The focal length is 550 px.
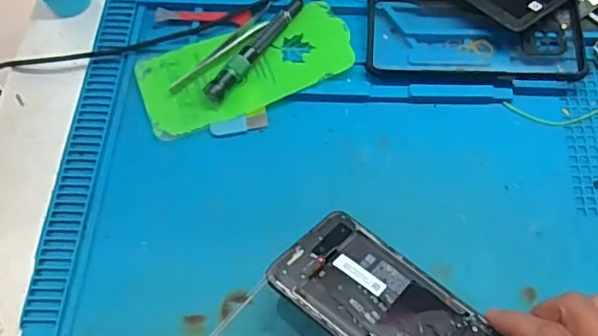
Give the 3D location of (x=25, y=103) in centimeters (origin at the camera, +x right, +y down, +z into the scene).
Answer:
(-19.8, -4.8, 44.9)

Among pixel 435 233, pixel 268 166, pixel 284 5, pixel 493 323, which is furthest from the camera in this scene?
pixel 284 5

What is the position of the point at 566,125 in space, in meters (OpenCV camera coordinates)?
(0.203, -0.033, 0.392)

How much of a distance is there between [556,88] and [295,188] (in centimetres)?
21.6

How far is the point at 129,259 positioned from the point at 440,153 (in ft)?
0.736

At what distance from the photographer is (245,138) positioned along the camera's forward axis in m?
0.418

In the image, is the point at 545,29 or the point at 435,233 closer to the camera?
the point at 435,233

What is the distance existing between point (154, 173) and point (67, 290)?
9.2 centimetres

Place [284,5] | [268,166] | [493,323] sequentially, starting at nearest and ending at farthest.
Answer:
[493,323]
[268,166]
[284,5]

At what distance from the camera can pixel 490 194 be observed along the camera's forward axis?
14.84 inches

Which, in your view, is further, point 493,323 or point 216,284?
point 216,284

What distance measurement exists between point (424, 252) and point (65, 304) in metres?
0.232

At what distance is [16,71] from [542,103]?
1.324ft

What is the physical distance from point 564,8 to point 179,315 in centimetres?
37.1

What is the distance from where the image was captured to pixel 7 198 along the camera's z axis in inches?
16.43

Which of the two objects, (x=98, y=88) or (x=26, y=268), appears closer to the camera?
(x=26, y=268)

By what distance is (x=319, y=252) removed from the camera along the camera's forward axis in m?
0.351

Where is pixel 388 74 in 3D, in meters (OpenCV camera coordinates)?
(0.070, -0.072, 0.416)

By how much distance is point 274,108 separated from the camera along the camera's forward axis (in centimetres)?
42.3

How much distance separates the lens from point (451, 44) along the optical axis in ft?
1.401

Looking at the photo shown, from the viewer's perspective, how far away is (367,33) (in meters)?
0.427

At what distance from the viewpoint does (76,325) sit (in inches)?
14.72

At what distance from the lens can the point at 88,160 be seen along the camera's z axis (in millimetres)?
426
